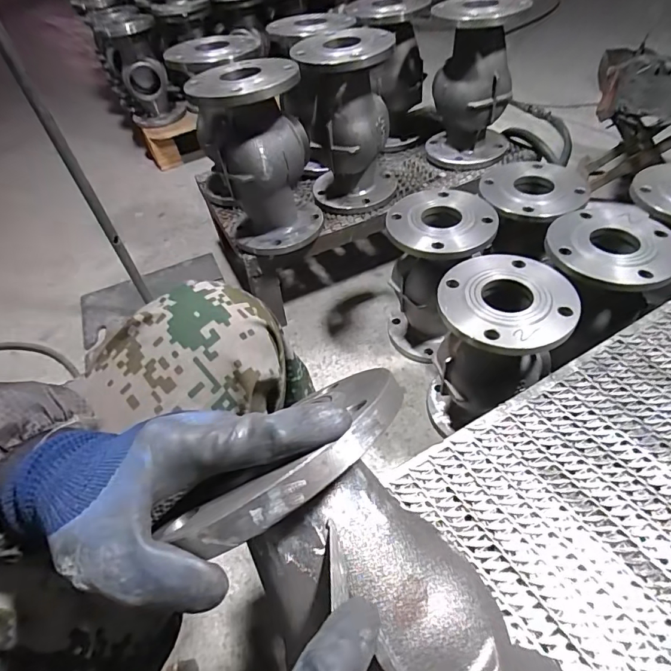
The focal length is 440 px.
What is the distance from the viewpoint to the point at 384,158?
3.262 feet

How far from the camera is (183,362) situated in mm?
305

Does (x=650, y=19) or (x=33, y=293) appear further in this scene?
(x=650, y=19)

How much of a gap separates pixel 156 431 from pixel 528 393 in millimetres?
484

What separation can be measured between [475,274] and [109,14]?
4.427ft

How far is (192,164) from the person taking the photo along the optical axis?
4.854 feet

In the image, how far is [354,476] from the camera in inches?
10.07

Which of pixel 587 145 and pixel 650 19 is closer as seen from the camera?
pixel 587 145

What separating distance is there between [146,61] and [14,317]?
801 mm

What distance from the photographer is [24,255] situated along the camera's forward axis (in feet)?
4.285

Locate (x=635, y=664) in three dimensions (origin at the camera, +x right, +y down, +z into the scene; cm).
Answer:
(26.1, 28.6, 37.8)

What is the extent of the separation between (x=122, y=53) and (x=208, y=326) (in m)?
1.366

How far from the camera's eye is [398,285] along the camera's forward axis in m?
0.783

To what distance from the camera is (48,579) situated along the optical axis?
0.267 metres

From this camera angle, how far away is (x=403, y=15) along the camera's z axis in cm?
82.7

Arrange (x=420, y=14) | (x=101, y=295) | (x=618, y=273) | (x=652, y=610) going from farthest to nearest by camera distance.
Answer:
(x=101, y=295) → (x=420, y=14) → (x=618, y=273) → (x=652, y=610)

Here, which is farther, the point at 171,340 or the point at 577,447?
the point at 577,447

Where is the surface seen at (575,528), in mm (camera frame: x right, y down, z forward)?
(251, 202, 456)

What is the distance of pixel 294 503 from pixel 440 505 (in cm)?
34.4

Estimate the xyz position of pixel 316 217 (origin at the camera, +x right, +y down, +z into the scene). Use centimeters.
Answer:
(-3.7, -22.6, 83.8)

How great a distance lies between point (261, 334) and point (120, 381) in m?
0.104

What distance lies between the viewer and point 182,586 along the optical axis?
19.0 cm

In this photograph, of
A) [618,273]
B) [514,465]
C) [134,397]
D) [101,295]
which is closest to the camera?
[134,397]
